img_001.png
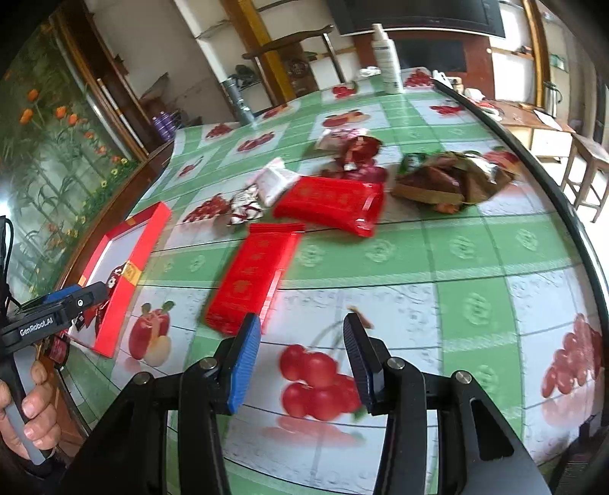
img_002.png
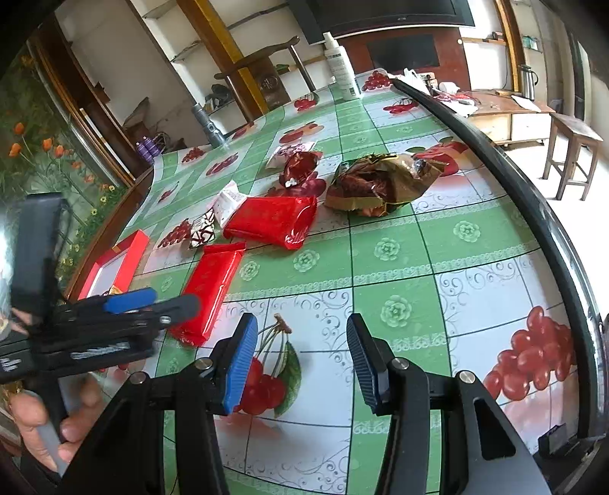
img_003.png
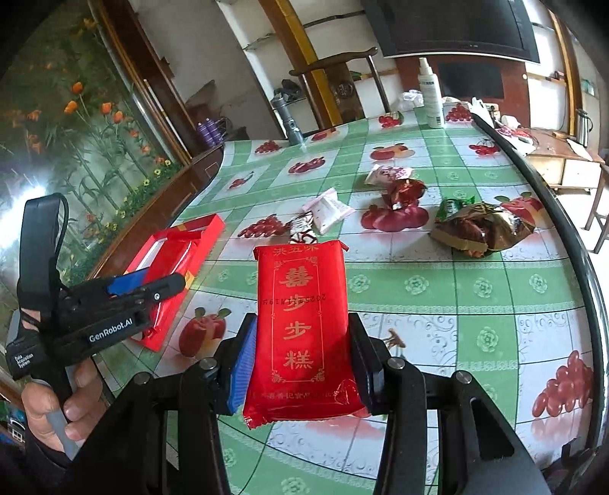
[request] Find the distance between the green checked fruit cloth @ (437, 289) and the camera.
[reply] 19.0 centimeters
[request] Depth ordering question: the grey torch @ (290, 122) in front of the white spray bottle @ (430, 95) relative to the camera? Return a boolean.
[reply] False
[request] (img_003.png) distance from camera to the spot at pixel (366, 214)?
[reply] 30.1 centimeters
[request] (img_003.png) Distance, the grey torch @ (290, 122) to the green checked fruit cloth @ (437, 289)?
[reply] 61.1 centimeters
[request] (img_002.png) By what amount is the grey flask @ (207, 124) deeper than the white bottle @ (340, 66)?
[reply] 18.6 centimeters
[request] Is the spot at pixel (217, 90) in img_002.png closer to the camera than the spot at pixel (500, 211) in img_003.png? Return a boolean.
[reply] False
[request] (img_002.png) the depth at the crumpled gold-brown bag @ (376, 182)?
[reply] 17.4 centimeters
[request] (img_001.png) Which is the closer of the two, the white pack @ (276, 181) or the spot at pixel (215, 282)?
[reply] The spot at pixel (215, 282)
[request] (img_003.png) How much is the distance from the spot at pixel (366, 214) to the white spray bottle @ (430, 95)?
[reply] 36.6 centimeters
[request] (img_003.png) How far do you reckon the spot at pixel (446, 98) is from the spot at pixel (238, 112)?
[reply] 154.1 centimeters
